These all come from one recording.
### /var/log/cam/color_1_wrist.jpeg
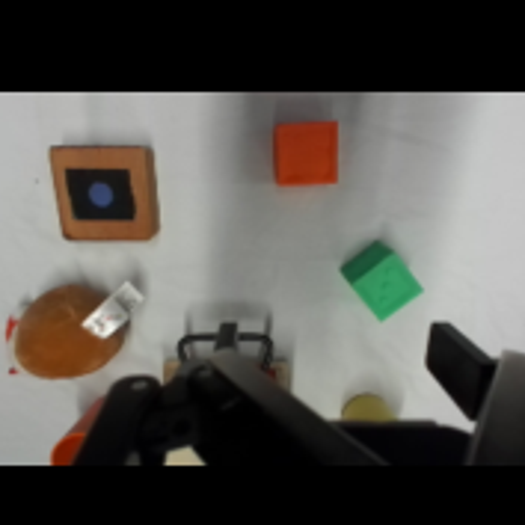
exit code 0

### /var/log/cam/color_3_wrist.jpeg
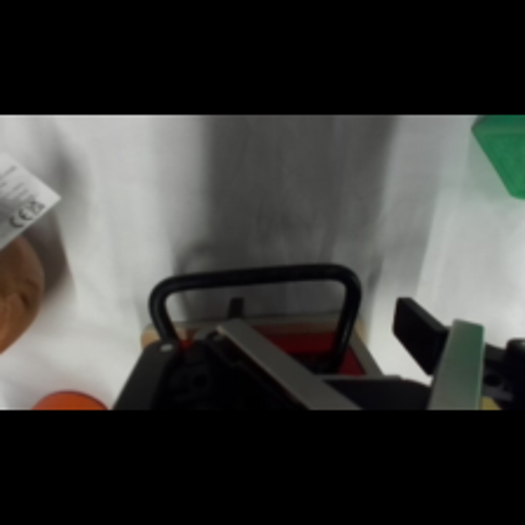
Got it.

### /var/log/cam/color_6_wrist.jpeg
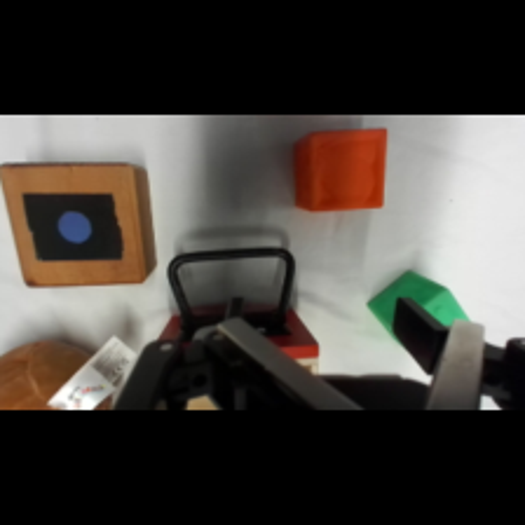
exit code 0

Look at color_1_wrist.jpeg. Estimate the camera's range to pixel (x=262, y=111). 380 mm from the camera.
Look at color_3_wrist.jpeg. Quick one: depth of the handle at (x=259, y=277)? Somewhere near 134 mm.
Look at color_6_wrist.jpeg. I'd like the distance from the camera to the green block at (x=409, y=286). The camera is 270 mm from the green block at (x=409, y=286).
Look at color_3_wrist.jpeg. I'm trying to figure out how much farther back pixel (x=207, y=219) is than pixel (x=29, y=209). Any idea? Approximately 50 mm.
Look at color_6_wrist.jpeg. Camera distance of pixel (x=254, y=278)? Roughly 272 mm from the viewpoint.
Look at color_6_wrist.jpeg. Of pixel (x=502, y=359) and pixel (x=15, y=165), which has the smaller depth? The nearer one is pixel (x=502, y=359).
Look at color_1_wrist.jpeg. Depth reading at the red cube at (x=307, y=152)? It's about 340 mm away.
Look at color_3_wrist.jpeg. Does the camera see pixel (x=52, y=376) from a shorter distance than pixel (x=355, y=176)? no
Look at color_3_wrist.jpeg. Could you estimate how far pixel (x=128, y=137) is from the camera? About 156 mm.
